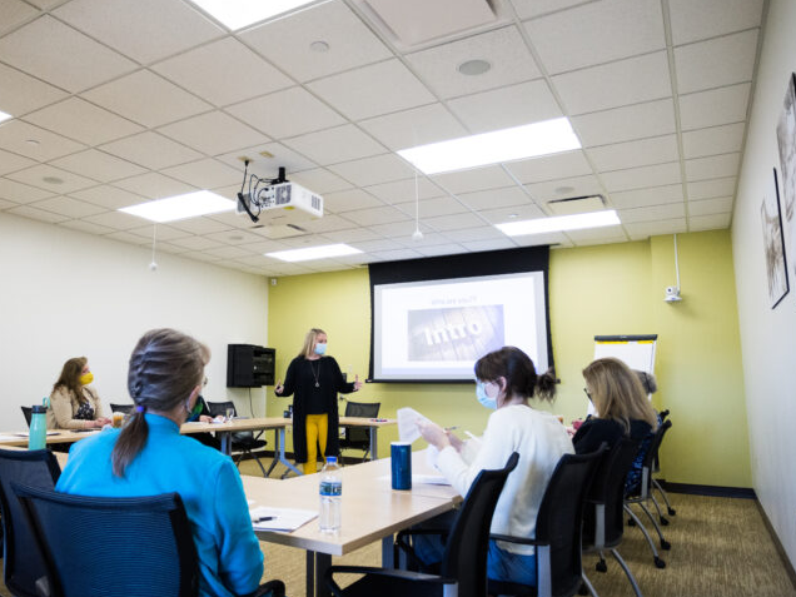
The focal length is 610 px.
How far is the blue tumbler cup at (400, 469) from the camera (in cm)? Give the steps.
Edges: (401, 443), (400, 490)
Actual span ≈ 19.4 cm
Span in the image = √((401 - 400)² + (490 - 443)²) = 47 px
Distance from the camera = focal length · actual span / span in the image = 610 · 19.4 / 47 = 251.8 cm
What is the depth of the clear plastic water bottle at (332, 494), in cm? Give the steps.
Edges: (331, 456), (330, 533)
Actual span ≈ 23.3 cm
Span in the image = √((331 - 330)² + (533 - 456)²) = 77 px
Distance from the camera = focal length · actual span / span in the image = 610 · 23.3 / 77 = 184.6 cm
